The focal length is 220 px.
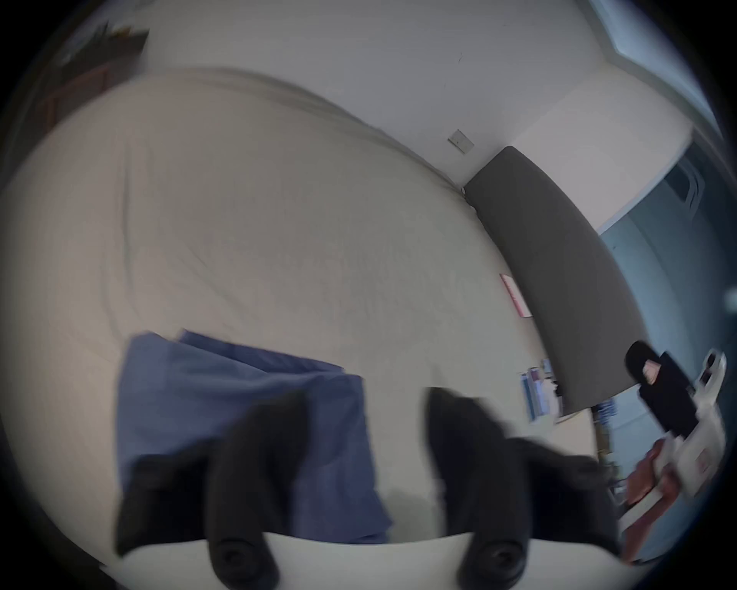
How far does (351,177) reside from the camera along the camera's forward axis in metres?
0.49

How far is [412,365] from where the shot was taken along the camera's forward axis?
307 millimetres

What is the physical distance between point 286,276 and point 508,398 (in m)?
0.54

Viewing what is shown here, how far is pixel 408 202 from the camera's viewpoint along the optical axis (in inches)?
23.88

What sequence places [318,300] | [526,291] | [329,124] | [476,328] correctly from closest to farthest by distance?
[318,300] → [476,328] → [329,124] → [526,291]

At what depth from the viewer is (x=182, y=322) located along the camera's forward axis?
16.4 centimetres

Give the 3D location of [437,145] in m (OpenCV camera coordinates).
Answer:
(0.418, -0.921, 1.084)

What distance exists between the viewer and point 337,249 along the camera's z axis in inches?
13.28

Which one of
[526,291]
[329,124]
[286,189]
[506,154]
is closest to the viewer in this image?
[286,189]

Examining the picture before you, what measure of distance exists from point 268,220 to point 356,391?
0.26 meters

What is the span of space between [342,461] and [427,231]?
55.5 cm

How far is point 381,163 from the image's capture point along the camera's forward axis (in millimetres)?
668

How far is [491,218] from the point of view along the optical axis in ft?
3.64

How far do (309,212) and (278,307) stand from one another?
0.18m

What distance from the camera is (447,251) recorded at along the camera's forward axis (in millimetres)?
585

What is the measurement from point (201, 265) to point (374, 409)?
0.27 m

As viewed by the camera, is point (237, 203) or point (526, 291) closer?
point (237, 203)

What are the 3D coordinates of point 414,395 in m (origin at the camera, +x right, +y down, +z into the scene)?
(0.064, 0.140, 0.280)

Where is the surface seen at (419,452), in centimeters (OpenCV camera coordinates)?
(6.8, 20.8, 23.7)

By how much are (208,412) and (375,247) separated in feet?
1.16

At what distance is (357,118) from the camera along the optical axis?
90.8cm

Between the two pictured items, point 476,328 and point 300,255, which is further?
point 476,328

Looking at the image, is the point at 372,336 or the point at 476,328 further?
the point at 476,328
